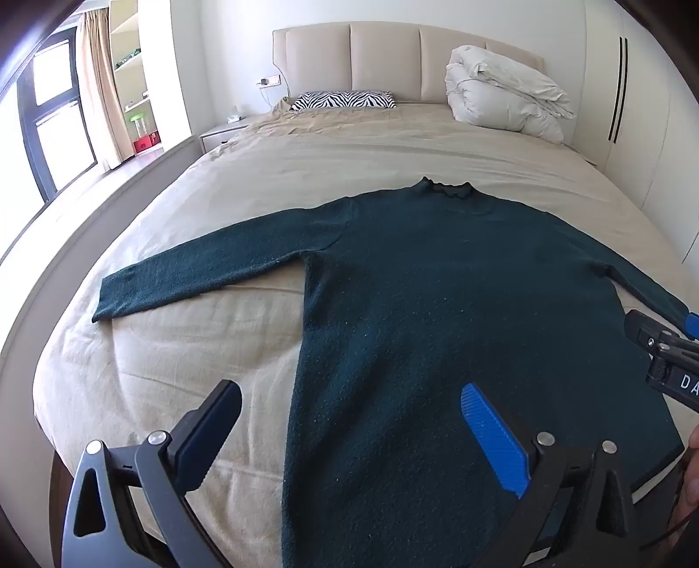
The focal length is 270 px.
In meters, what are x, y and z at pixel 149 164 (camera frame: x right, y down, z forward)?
(-1.294, -0.890, 1.205)

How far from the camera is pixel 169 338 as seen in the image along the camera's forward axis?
27.0 cm

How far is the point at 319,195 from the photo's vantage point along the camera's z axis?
0.476m

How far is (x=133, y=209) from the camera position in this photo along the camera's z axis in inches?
46.59

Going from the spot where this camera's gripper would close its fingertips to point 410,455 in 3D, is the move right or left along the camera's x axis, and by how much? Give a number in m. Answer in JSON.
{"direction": "right", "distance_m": 0.050}

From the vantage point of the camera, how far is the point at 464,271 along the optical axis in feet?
1.041

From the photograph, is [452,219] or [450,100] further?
[450,100]

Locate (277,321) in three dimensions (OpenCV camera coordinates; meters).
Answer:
(-0.079, 0.021, 0.287)

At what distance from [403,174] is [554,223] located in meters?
0.337

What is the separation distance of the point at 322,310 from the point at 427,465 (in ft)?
0.619

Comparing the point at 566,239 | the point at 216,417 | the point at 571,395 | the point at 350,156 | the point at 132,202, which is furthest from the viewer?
the point at 132,202

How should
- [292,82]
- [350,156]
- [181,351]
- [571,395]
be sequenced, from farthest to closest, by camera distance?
[292,82] > [350,156] > [181,351] > [571,395]

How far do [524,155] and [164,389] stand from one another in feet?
3.725

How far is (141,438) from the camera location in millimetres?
187

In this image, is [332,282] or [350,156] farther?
[350,156]

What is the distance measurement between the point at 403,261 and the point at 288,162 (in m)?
0.479

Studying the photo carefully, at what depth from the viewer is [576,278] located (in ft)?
0.973

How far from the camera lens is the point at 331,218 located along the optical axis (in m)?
0.404

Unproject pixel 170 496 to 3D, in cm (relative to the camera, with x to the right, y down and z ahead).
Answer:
(-4.6, 5.0, 4.4)

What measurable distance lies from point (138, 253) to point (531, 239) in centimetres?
70.9

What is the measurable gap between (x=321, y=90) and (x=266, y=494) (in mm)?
2103

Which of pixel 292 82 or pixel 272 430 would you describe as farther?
pixel 292 82

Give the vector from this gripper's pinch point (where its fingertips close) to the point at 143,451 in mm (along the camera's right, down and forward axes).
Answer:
(-66, 13, -74)

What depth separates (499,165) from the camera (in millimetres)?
615

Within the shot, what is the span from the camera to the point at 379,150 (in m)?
0.652

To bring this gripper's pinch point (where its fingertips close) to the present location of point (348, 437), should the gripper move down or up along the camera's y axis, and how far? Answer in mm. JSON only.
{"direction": "down", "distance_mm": 77}

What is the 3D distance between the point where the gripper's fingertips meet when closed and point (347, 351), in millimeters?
127
